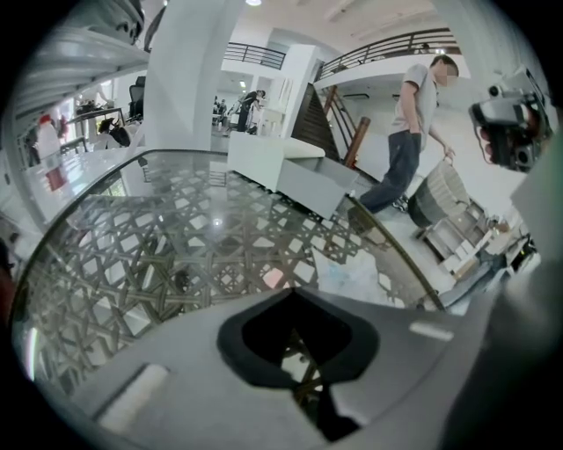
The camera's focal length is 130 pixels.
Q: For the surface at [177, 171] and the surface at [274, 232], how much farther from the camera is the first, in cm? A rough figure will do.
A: 5
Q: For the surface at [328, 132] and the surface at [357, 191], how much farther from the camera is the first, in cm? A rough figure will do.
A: 109
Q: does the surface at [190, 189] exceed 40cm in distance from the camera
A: No.
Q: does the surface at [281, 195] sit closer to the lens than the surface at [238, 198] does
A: No.
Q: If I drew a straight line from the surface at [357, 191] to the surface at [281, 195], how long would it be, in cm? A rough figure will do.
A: 212
